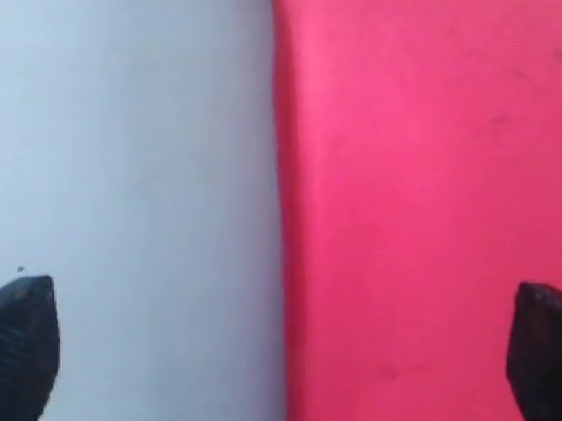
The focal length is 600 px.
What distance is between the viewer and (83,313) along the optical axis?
0.548 ft

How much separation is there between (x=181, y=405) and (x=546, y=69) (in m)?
0.146

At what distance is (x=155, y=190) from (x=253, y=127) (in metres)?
0.032

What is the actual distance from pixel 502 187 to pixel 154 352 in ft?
0.367

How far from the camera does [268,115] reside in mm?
166

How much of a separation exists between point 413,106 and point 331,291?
59 mm

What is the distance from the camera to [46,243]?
161 mm

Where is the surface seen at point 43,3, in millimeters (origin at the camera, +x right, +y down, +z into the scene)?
(-59, -52, 149)

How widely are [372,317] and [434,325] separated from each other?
2.0 cm

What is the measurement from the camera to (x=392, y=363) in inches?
7.36

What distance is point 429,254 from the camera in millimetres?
180

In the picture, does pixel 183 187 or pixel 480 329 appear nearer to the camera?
pixel 183 187

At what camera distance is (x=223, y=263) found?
0.172 metres

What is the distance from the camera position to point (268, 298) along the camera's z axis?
177 mm

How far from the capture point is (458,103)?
0.176 meters

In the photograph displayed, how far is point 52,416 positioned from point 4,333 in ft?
0.270

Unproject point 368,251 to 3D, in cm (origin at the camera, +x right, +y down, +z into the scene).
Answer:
(2.5, 1.2, 17.7)

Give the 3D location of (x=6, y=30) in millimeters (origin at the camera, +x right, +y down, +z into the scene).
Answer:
(-68, -45, 148)

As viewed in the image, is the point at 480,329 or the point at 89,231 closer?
the point at 89,231

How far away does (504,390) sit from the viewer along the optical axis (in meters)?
0.199
